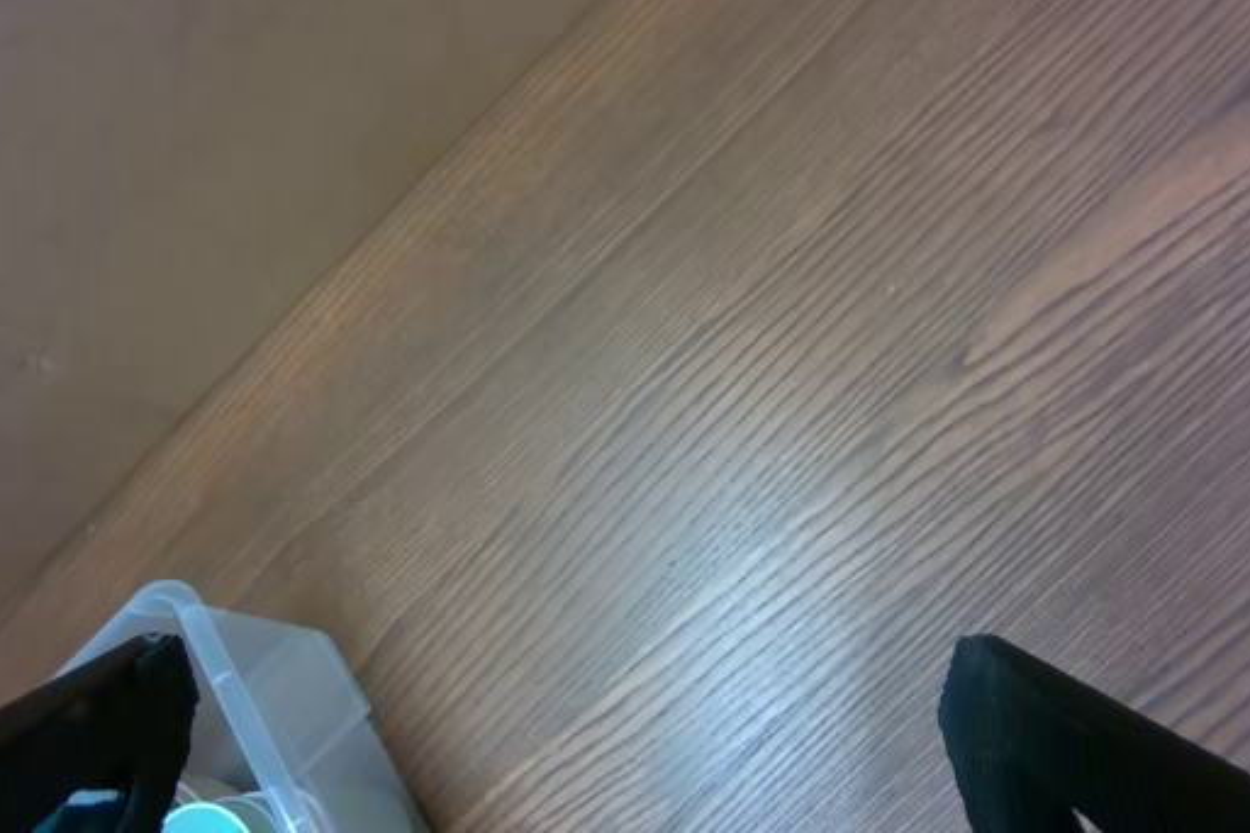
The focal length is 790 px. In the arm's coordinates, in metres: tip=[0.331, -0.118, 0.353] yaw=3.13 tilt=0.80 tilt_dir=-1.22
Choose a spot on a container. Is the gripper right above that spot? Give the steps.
Container: pixel (283, 744)
Where the gripper would land: (796, 654)
Offset right in the image: about -0.236 m
Offset up in the image: about -0.044 m
Image right, in the arm's axes = (cos(yaw), sin(yaw)) = (cos(3.13), sin(3.13)) = (-1.000, 0.012)
Image up, in the arm's axes = (-sin(yaw), cos(yaw)) = (-0.012, -1.000)
Move = offset right * image right + offset up * image up = -0.236 * (-1.000, 0.012) + (-0.044) * (-0.012, -1.000) = (0.237, 0.041) m
New position = tip + move = (0.331, -0.118) + (0.237, 0.041) = (0.568, -0.077) m
Distance to move = sqrt(0.237^2 + 0.041^2) = 0.241 m
Lined up (within 0.02 m)? 0.241 >= 0.02, so no
